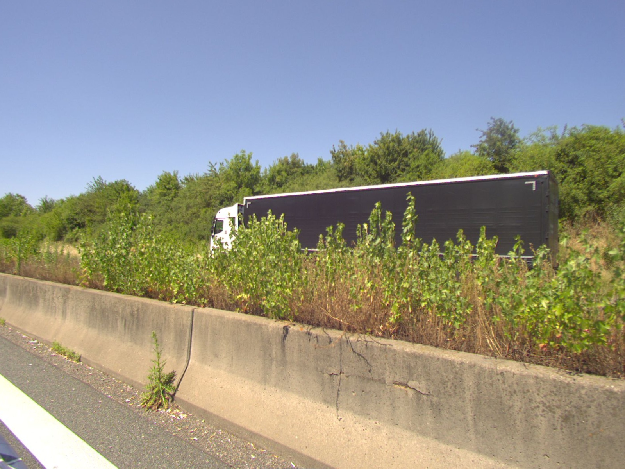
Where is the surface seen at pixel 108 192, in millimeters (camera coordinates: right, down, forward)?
(-32103, -6372, 59450)

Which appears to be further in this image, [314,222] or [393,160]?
[393,160]

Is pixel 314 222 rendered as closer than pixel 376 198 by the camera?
No

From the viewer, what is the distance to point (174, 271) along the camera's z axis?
3958 mm

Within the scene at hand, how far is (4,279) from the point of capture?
726cm

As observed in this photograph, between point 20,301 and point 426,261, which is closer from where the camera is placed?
point 426,261

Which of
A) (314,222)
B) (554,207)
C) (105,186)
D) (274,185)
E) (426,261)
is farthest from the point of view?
(105,186)

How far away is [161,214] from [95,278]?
149ft

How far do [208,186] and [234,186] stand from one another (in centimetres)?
417

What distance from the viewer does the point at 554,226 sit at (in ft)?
39.3

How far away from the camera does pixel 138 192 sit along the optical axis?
5566 cm

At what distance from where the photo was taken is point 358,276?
3.87 metres

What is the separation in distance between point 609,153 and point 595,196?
46.7 ft

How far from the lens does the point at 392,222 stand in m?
3.07

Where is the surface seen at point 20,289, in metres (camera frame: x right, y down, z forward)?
(-5.10, 0.93, 6.53)

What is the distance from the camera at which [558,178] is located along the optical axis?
12.0m

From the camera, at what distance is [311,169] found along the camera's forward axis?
45.5 meters

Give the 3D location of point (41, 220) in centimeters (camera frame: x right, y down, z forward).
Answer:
(-5462, -275, 7565)

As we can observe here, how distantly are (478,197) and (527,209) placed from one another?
1472mm

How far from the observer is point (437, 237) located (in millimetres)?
3095

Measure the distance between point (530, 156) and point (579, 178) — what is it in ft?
47.4

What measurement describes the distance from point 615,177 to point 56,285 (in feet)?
44.5

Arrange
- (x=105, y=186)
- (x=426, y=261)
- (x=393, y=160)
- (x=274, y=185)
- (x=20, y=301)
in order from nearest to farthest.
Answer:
1. (x=426, y=261)
2. (x=20, y=301)
3. (x=393, y=160)
4. (x=274, y=185)
5. (x=105, y=186)
